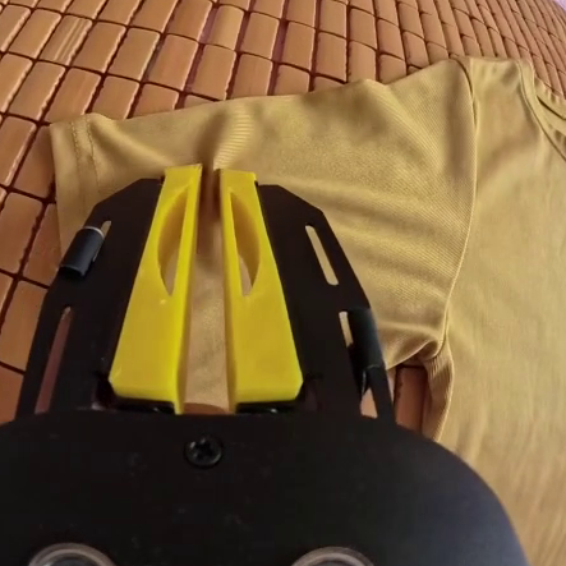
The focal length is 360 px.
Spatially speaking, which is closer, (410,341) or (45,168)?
(45,168)

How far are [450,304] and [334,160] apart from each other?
0.106 m

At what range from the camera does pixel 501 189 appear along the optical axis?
9.01 inches

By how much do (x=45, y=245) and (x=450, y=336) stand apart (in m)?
0.213

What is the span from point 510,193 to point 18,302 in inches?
11.98

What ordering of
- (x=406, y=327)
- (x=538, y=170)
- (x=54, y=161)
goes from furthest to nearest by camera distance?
(x=538, y=170) > (x=406, y=327) > (x=54, y=161)

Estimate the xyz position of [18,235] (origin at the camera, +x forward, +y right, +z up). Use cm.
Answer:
(13.4, -11.8, 1.4)

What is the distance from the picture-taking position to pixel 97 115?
0.144m

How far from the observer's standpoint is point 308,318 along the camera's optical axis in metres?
0.082

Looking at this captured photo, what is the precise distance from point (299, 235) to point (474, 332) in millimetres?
161

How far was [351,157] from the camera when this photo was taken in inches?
7.43

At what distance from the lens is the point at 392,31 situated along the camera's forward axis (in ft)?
0.717

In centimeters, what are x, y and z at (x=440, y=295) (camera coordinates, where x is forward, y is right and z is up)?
(19.0, 8.4, -1.1)

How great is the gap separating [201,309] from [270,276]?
0.078 metres

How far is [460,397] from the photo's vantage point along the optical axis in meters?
0.197

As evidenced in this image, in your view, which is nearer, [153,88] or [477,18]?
[153,88]

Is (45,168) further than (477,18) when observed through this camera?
No

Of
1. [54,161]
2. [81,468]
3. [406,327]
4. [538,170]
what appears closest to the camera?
[81,468]

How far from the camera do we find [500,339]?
0.697 feet

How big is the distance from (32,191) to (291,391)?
0.148 meters

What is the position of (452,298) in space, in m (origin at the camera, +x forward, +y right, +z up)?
(0.203, 0.098, -0.013)

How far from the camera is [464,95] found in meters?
0.210

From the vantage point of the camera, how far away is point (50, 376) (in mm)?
65
